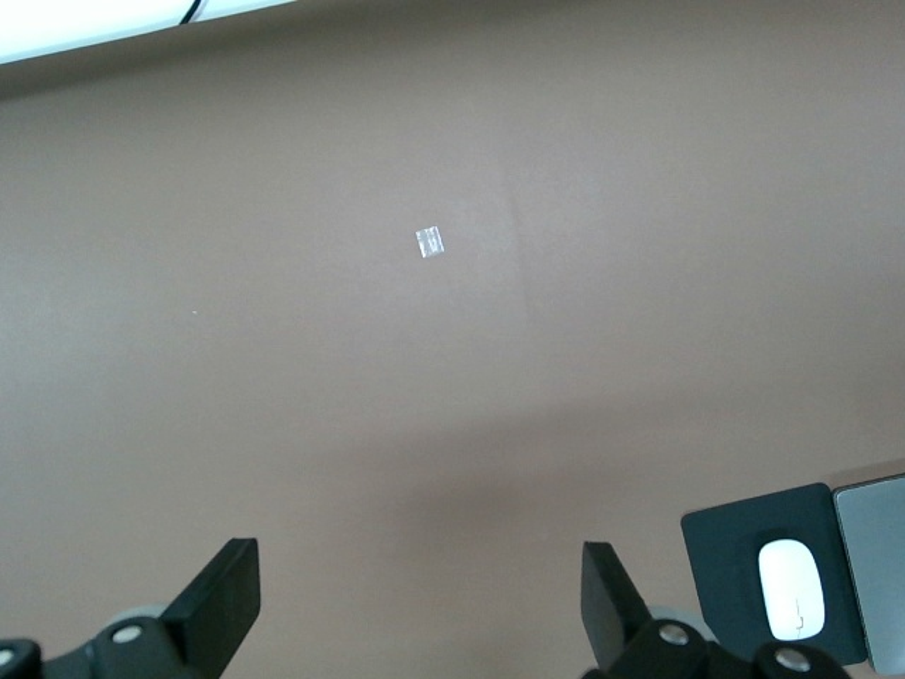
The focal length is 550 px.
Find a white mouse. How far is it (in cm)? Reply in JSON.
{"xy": [793, 589], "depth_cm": 58.6}
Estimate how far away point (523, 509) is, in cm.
61.5
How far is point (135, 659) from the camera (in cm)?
10.0
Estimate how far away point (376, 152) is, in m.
0.594
